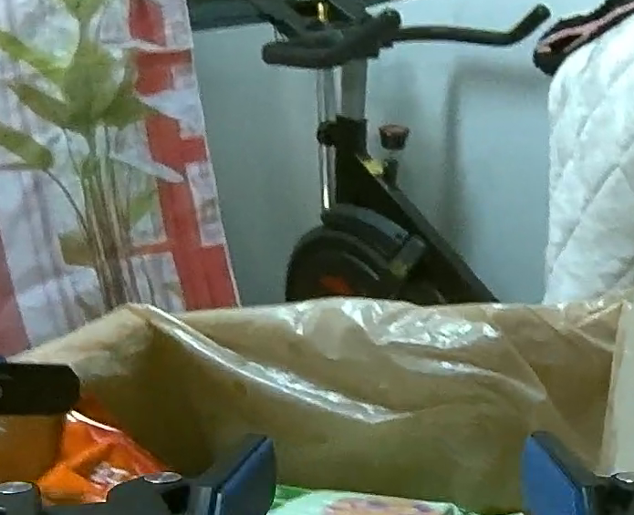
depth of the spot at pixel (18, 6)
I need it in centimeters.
96.2 cm.

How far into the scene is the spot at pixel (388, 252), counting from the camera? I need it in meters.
The depth is 1.257 m.

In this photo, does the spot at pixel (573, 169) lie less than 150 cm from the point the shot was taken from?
Yes.

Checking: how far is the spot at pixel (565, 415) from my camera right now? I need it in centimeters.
Estimated at 29.9 cm.

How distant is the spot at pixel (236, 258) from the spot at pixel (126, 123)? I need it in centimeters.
Approximately 63.4 cm.

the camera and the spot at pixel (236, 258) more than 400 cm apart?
No.

